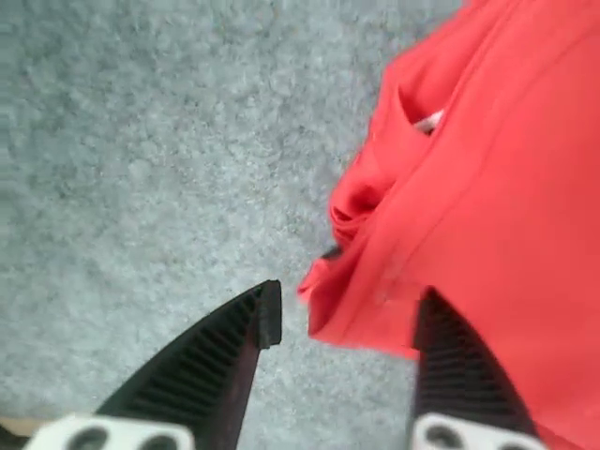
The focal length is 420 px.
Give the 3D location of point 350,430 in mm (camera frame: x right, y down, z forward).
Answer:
(21, 104, 215)

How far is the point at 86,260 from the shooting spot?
17.2cm

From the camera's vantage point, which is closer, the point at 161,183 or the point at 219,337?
the point at 219,337

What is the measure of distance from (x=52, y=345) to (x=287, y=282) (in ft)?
0.392

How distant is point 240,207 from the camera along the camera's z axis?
0.155m

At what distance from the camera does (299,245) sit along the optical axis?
16.1 cm

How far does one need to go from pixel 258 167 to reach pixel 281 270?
1.74 inches

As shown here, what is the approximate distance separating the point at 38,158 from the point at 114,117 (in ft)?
0.115

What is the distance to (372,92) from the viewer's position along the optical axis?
13.1 centimetres

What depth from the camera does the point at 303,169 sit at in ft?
0.477

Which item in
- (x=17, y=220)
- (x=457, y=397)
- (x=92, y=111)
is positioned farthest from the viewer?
(x=17, y=220)

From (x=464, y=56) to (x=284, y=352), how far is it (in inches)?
5.45

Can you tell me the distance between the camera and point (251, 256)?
0.166 metres

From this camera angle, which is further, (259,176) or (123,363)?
(123,363)

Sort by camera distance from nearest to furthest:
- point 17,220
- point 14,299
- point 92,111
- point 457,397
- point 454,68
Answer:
point 457,397, point 454,68, point 92,111, point 17,220, point 14,299

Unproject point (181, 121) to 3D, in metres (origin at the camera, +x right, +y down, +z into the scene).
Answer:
(-0.042, -0.034, 0.140)

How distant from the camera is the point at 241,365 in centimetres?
9.8

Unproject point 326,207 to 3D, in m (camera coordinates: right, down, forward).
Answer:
(0.006, -0.006, 0.152)

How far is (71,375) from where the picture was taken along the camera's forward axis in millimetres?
209

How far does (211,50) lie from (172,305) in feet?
0.347

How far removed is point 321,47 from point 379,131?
0.101 ft

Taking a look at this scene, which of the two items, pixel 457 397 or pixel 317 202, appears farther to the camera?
pixel 317 202

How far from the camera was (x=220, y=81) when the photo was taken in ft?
0.434
